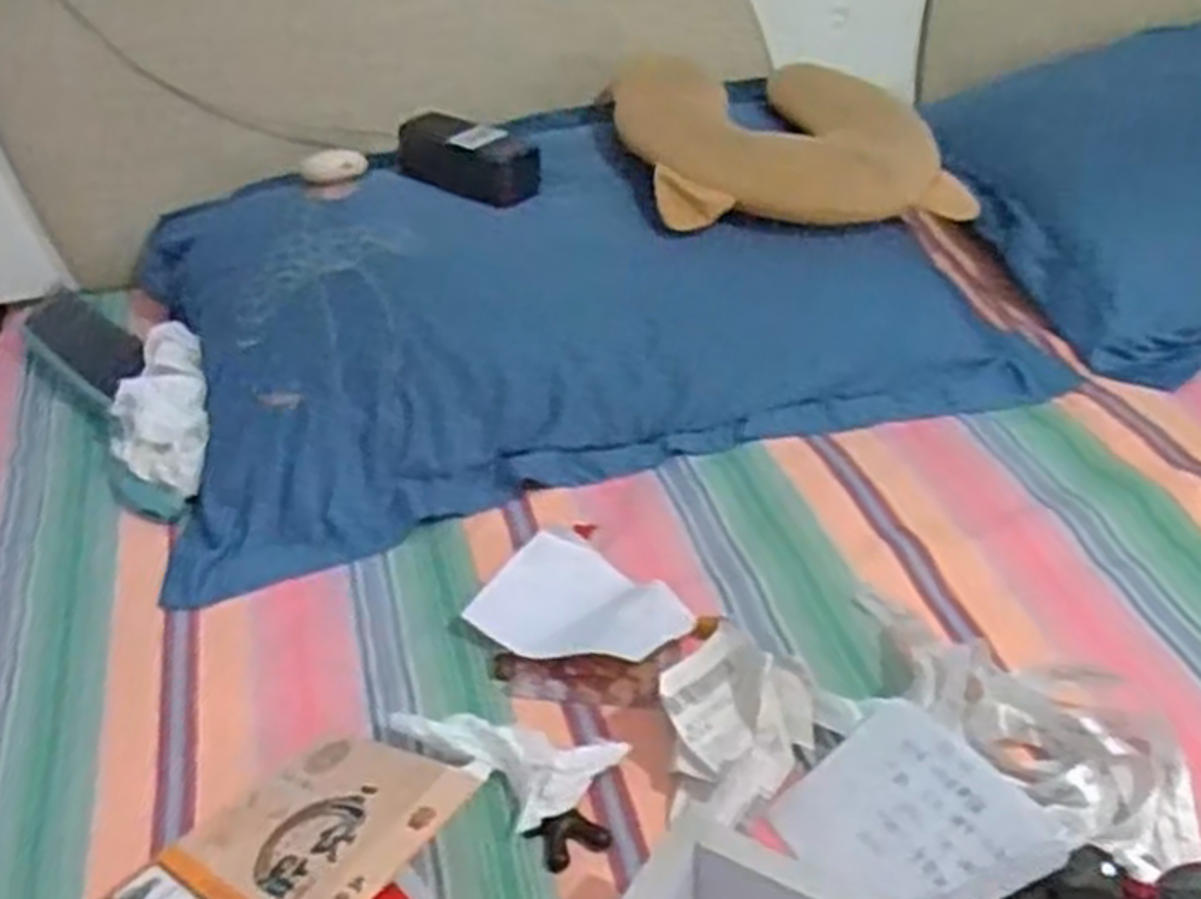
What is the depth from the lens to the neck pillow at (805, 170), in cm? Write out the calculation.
Edges: (611, 83), (979, 212)
Actual size parallel to the image plane ≈ 36.3 cm
Apparent size = √((979 - 611)² + (212 - 83)²) = 390 px
Focal length ≈ 1200 px
Distance from the camera = focal length · actual size / apparent size = 1200 · 36.3 / 390 = 111.7 cm
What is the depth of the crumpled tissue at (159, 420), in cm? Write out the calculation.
Edges: (177, 321), (177, 494)
Actual size parallel to the image plane ≈ 13.8 cm
Apparent size = 494 - 321 = 173 px
Distance from the camera = focal length · actual size / apparent size = 1200 · 13.8 / 173 = 95.7 cm
